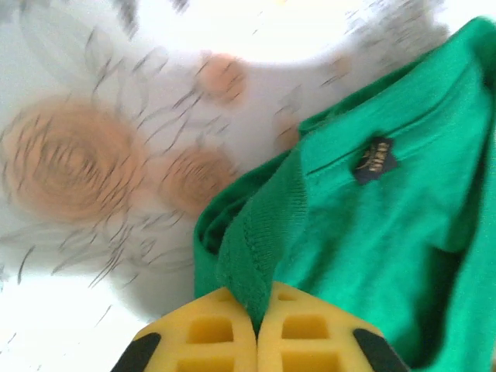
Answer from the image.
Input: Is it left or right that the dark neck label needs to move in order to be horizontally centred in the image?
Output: Left.
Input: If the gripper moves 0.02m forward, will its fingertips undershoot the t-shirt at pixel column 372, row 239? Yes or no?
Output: Yes.
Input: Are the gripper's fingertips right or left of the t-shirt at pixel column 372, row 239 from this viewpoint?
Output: Left.
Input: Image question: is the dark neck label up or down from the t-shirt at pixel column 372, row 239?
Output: Up.
